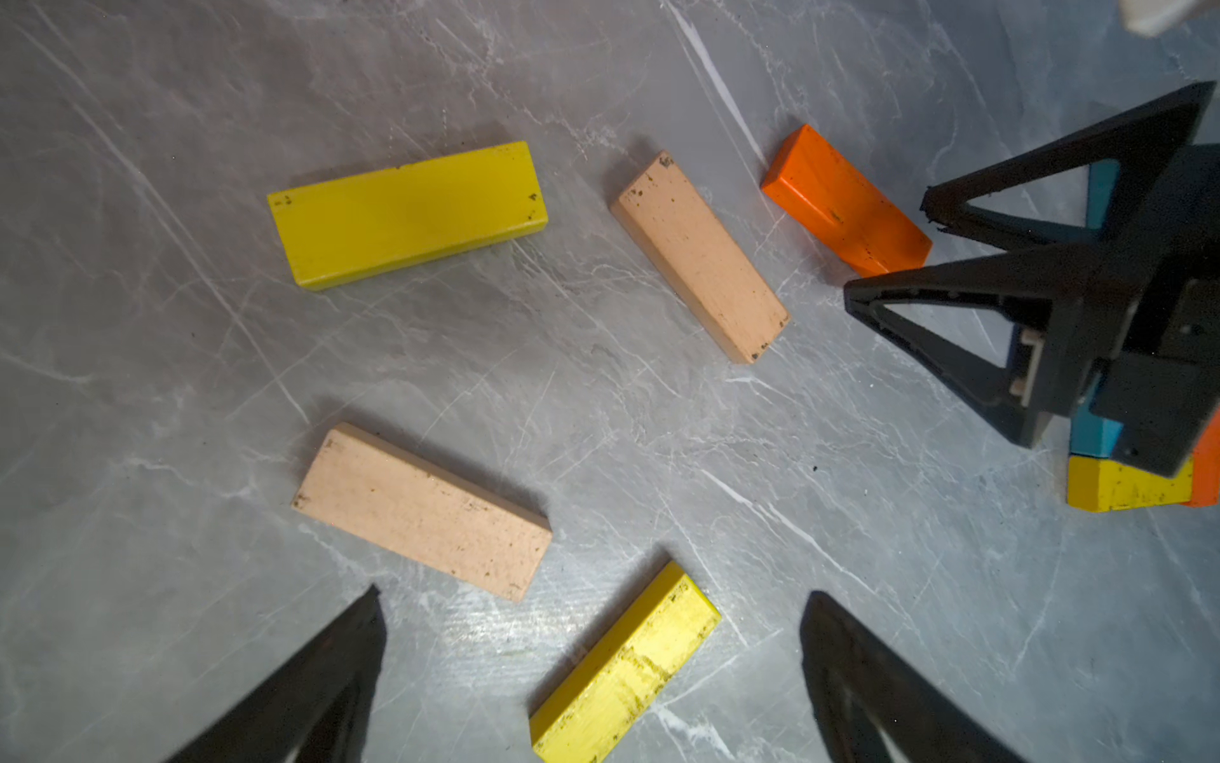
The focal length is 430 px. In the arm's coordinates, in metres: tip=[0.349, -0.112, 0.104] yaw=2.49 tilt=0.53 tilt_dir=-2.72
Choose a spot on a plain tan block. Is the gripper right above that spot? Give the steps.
Plain tan block: at (375, 491)
Where the gripper would land: (540, 499)
Offset right in the picture ≈ -0.061 m
Offset up in the picture ≈ 0.011 m
Picture right, in the arm's axes = (cos(yaw), sin(yaw)) = (cos(2.49), sin(2.49)) = (-0.795, 0.606)
Picture up, in the arm's axes = (-sin(yaw), cos(yaw)) = (-0.606, -0.795)
Move = offset right × picture right + offset up × picture up = -0.061 × (-0.795, 0.606) + 0.011 × (-0.606, -0.795) = (0.042, -0.046) m
Goal = tip + move = (0.349, -0.112) + (0.042, -0.046) = (0.391, -0.158) m
Distance to move = √(0.042² + (-0.046)²) = 0.062 m
Lined up (within 0.02 m)? 0.062 ≥ 0.02, so no
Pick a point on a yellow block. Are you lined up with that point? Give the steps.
Yellow block: at (370, 224)
Where the gripper would land: (540, 499)
Offset right in the picture ≈ -0.061 m
Offset up in the picture ≈ 0.100 m
Picture right, in the arm's axes = (cos(yaw), sin(yaw)) = (cos(2.49), sin(2.49)) = (-0.795, 0.606)
Picture up, in the arm's axes = (-sin(yaw), cos(yaw)) = (-0.606, -0.795)
Move = offset right × picture right + offset up × picture up = -0.061 × (-0.795, 0.606) + 0.100 × (-0.606, -0.795) = (-0.012, -0.116) m
Goal = tip + move = (0.349, -0.112) + (-0.012, -0.116) = (0.337, -0.228) m
Distance to move = √((-0.012)² + (-0.116)²) = 0.117 m
Lined up (within 0.02 m)? 0.117 ≥ 0.02, so no
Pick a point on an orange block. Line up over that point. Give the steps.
Orange block: at (815, 184)
Where the gripper would land: (540, 499)
Offset right in the picture ≈ 0.122 m
Offset up in the picture ≈ 0.130 m
Picture right, in the arm's axes = (cos(yaw), sin(yaw)) = (cos(2.49), sin(2.49)) = (-0.795, 0.606)
Picture up, in the arm's axes = (-sin(yaw), cos(yaw)) = (-0.606, -0.795)
Move = offset right × picture right + offset up × picture up = 0.122 × (-0.795, 0.606) + 0.130 × (-0.606, -0.795) = (-0.176, -0.029) m
Goal = tip + move = (0.349, -0.112) + (-0.176, -0.029) = (0.173, -0.141) m
Distance to move = √((-0.176)² + (-0.029)²) = 0.178 m
Lined up to begin with (within 0.02 m)? 0.178 ≥ 0.02, so no
